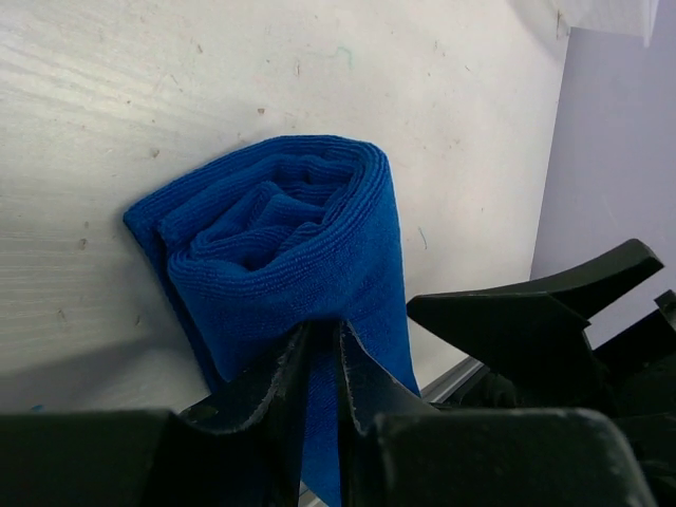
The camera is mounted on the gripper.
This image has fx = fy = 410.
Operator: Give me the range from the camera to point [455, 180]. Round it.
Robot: 35 cm
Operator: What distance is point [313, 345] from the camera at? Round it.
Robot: 14 cm
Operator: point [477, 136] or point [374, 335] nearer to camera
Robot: point [374, 335]
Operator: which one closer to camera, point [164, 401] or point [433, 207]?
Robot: point [164, 401]
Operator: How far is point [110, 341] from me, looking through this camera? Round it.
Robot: 13 cm
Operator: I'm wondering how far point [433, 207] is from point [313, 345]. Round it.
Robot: 21 cm
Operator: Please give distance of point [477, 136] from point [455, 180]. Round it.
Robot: 6 cm
